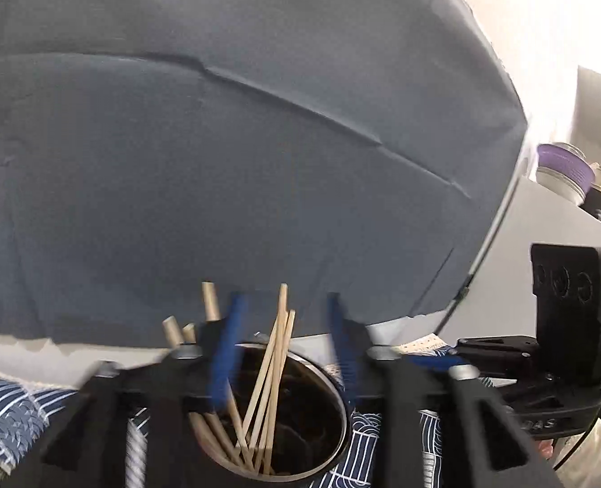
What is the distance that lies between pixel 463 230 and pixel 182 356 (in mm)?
598

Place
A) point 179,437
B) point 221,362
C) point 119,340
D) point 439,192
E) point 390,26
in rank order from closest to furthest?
point 179,437, point 221,362, point 390,26, point 119,340, point 439,192

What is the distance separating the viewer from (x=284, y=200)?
26.6 cm

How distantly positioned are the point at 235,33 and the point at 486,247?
83.8 cm

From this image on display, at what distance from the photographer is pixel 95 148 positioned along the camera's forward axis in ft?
0.510

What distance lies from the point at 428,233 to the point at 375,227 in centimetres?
14.7

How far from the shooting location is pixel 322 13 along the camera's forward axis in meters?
0.181

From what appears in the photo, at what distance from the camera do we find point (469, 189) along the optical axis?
455 mm

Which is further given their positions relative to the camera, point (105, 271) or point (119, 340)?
point (119, 340)

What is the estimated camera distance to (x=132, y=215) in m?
0.198

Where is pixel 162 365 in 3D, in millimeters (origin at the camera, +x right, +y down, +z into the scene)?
(-43, 39, 74)

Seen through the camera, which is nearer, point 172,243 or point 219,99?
point 219,99

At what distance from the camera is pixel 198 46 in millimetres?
155

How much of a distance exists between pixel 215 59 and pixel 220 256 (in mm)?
181

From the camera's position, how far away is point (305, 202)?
0.915 ft

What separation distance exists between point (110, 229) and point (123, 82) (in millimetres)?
122

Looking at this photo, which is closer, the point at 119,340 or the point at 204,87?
the point at 204,87

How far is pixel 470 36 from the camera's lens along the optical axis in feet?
0.883

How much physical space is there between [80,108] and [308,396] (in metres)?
0.264

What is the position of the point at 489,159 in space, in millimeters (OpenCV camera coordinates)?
(395, -168, 453)

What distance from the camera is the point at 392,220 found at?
1.208 ft

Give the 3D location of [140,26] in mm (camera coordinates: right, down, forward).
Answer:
(-112, -155, 124)

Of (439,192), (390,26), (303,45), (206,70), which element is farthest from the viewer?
(439,192)
